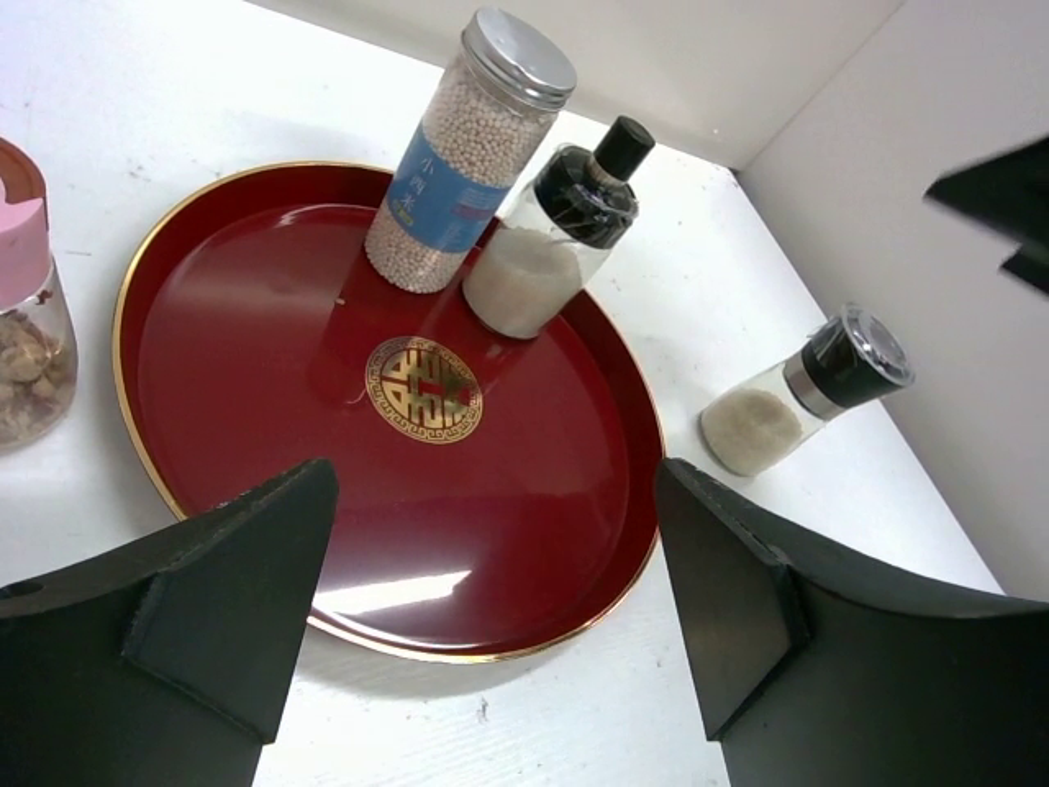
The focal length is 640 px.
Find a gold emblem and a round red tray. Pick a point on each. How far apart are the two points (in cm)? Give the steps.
Gold emblem: pixel (420, 384), depth ≈ 35.5 cm
Round red tray: pixel (494, 458), depth ≈ 35.3 cm
Difference in the image plane ≈ 5.8 cm
Depth difference = 35.5 − 35.3 = 0.2 cm
Total distance = √(difference in the image plane² + depth difference²) = √(5.8² + 0.2²) = 5.8 cm
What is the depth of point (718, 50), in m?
0.682
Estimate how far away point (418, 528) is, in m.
0.306
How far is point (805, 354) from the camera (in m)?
0.409
